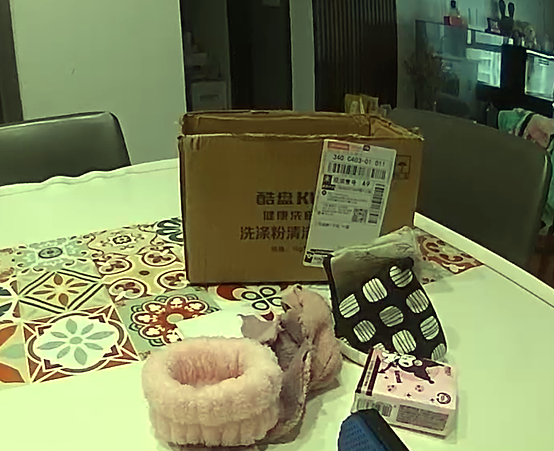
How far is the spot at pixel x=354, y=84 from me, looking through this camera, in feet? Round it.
10 ft.
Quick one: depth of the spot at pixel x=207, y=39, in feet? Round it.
13 ft.
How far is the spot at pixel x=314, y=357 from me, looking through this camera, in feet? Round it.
1 ft.
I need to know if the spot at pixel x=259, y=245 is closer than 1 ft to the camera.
No.
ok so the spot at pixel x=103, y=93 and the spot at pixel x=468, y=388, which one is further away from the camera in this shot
The spot at pixel x=103, y=93.
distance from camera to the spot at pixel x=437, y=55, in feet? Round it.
10 ft.
